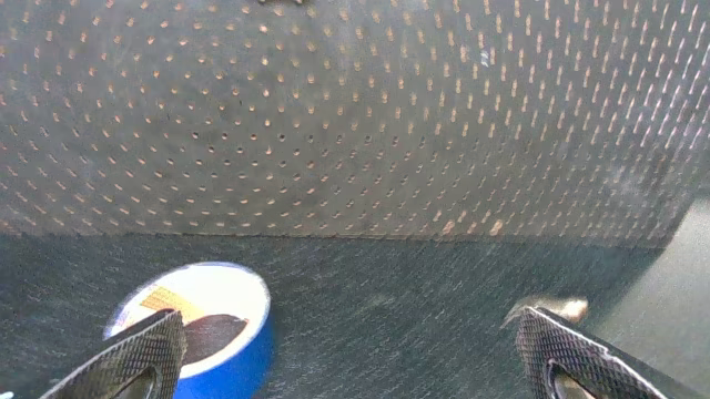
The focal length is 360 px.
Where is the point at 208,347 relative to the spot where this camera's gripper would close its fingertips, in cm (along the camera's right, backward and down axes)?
(-10.1, -15.1, 6.9)

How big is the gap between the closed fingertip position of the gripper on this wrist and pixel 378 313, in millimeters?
197

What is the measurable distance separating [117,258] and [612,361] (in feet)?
1.22

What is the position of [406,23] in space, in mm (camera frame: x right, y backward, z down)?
(42, -282, -140)

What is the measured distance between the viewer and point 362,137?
0.32 meters

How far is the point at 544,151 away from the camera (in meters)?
0.33

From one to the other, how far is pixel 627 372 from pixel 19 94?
0.42m

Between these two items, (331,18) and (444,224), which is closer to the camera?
(331,18)

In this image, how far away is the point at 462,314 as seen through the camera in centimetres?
28.9

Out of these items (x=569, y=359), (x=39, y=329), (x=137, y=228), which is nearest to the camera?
(x=569, y=359)

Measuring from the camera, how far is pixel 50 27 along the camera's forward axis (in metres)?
0.28

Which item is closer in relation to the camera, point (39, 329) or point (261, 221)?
point (39, 329)

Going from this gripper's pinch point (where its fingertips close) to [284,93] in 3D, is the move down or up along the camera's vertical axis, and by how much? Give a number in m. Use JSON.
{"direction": "up", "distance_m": 0.122}

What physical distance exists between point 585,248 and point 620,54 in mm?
185

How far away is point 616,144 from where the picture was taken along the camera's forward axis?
33.3 centimetres

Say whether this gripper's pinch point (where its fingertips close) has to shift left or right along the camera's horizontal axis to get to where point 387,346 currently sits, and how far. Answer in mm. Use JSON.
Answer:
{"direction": "right", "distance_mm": 25}

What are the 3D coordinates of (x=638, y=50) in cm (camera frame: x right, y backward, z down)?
(23.3, -29.5, -12.5)

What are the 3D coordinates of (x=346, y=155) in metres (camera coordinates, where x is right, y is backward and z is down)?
(-0.006, -0.330, -0.043)

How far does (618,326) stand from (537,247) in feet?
0.33

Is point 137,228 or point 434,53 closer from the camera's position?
point 434,53

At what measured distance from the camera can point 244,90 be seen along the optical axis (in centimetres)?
30.2

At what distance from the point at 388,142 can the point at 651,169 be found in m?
0.26

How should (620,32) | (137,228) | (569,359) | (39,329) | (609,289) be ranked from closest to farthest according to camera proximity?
(569,359)
(39,329)
(620,32)
(609,289)
(137,228)

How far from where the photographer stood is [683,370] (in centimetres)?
25.2

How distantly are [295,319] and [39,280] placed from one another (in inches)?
8.73

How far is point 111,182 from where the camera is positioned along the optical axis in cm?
33.6

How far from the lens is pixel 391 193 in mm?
349
